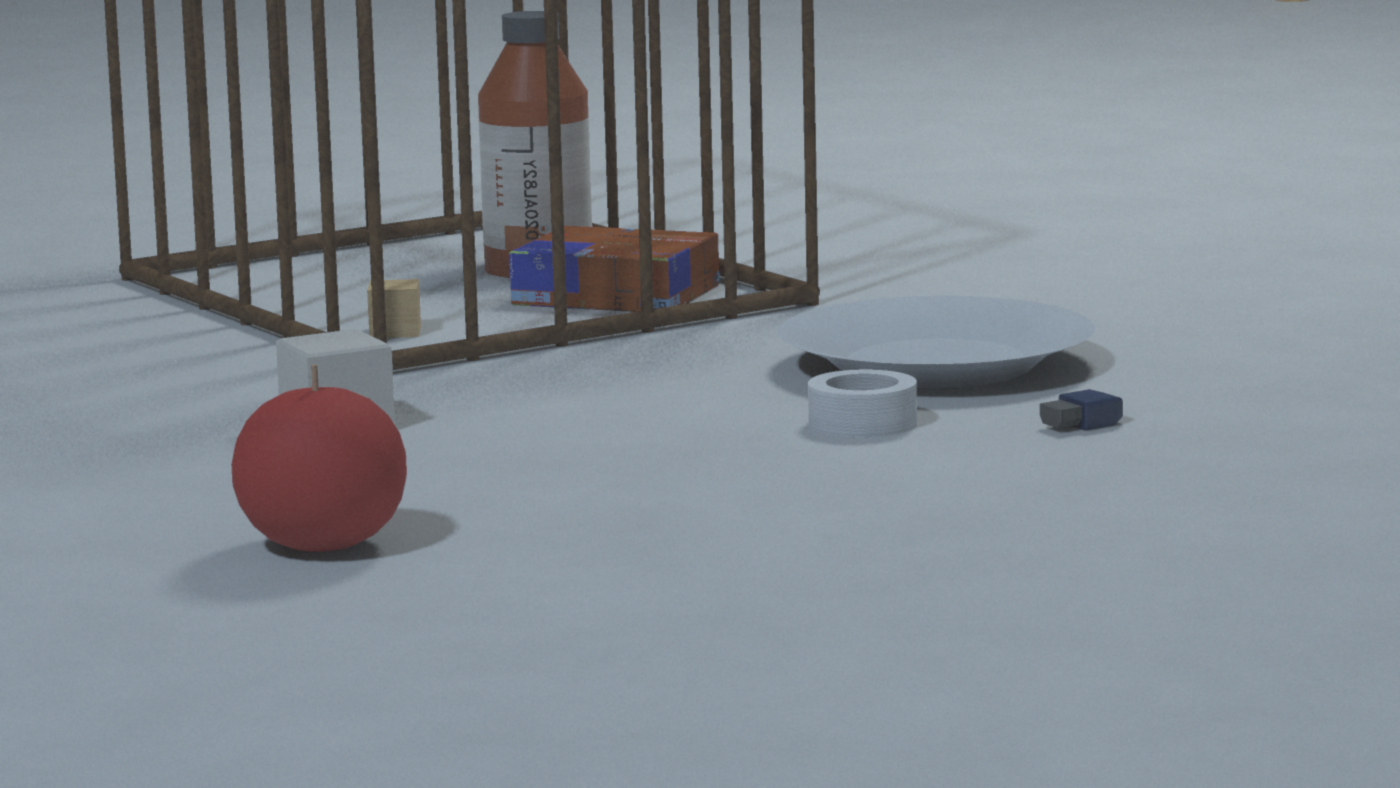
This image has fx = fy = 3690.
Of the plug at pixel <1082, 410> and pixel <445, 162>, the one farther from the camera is pixel <445, 162>.
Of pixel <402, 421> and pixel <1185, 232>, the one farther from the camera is pixel <1185, 232>.
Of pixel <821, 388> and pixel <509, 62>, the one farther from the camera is pixel <509, 62>.
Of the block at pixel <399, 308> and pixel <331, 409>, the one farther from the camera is the block at pixel <399, 308>.
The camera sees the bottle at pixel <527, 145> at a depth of 1.93 meters.
